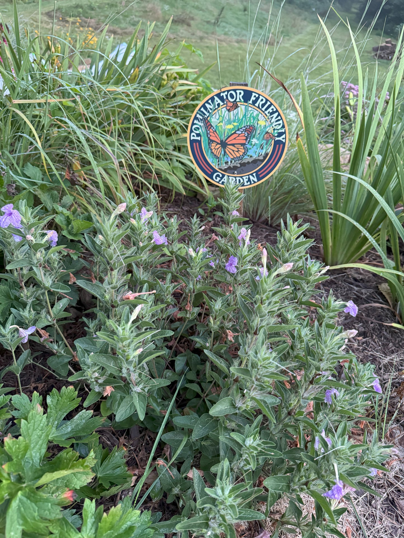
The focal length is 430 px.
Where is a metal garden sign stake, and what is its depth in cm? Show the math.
Pixel: (237, 136)
Opposite edges: (223, 184), (244, 83)
Span in the image = √((244 − 223)² + (184 − 83)²) = 103 px
Physical span ≈ 23.0 cm
Distance from the camera = focal length × physical span ÷ span in the image = 430 × 23.0 ÷ 103 = 96.0 cm
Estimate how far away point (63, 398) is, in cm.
61.7
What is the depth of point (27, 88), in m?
0.922
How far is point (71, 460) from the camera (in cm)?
53.0
